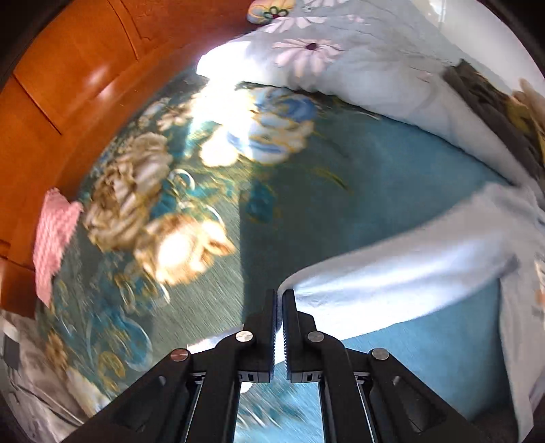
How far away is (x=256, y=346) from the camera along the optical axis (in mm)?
75

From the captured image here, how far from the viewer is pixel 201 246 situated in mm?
219

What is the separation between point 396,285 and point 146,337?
252 millimetres

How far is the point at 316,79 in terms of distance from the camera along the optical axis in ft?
0.832

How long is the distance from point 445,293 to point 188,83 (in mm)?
603

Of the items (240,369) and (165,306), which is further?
(165,306)

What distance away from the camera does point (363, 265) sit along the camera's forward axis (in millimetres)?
143

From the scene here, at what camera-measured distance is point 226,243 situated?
0.710ft

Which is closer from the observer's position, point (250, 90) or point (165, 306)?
point (165, 306)

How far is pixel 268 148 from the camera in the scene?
25.9cm

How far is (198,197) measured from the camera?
0.244 metres

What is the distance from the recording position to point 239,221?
22.4 centimetres

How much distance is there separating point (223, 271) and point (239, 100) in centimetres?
29.9

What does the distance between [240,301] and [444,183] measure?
0.961 feet

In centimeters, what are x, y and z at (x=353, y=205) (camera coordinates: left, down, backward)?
(-8.3, -3.5, -21.3)

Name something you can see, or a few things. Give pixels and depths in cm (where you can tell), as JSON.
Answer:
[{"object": "wooden headboard", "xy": [68, 85]}, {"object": "pink cloth", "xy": [54, 238]}, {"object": "bedspread", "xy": [323, 191], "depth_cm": 22.5}]

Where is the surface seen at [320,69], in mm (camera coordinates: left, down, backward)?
(-67, -260, -239)

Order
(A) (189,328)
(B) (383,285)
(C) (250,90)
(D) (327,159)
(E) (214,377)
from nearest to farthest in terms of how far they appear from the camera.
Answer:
(E) (214,377)
(B) (383,285)
(A) (189,328)
(D) (327,159)
(C) (250,90)
